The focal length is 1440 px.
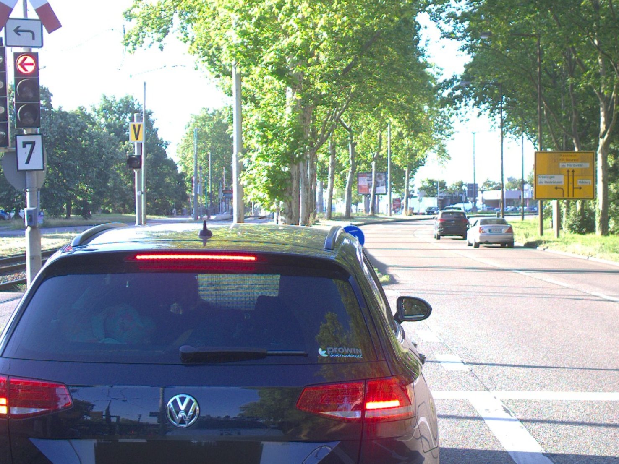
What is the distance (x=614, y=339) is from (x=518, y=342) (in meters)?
1.42

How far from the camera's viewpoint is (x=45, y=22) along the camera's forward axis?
50.8ft

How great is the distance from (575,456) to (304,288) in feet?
15.1

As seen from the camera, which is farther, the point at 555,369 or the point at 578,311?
the point at 578,311

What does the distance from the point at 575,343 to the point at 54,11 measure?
698 cm

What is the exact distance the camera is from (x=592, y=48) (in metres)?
75.3

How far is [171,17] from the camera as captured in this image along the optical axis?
2491 inches

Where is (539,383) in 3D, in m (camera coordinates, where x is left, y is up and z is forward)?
(-2.04, -1.34, 12.72)

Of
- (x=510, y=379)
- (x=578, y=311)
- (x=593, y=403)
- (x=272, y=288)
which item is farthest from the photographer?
(x=578, y=311)

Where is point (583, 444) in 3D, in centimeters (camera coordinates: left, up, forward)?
(-181, -139, 945)

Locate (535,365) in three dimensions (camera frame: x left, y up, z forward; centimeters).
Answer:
(-225, -132, 1427)

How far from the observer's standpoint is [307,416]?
474cm

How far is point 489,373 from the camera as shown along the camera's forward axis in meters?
13.5

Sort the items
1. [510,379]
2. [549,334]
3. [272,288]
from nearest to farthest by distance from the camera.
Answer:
[272,288] < [510,379] < [549,334]

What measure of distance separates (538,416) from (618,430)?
0.71 meters

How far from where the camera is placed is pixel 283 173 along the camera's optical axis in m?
40.7

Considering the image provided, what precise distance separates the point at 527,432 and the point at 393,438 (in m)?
5.38

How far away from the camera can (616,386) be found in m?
12.5

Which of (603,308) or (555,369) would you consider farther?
(603,308)

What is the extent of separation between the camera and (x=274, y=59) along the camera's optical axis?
136 ft

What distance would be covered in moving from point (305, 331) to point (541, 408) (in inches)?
258

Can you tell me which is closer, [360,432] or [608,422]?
[360,432]

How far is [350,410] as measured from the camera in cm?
479
